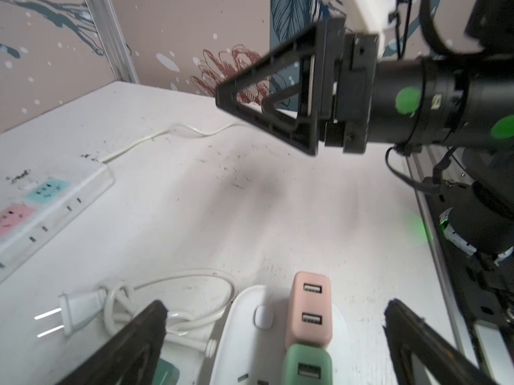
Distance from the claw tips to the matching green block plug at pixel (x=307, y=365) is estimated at 59 millimetres.
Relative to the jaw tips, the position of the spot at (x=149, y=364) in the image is lower.
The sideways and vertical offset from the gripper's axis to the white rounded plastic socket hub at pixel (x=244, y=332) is 22 millimetres to the left and 86 millimetres down.
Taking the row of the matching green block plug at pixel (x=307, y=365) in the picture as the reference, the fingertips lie above it.
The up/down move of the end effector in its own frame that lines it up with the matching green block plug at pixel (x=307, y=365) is 55 millimetres down.
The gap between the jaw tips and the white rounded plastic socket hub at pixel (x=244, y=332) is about 99 millimetres.
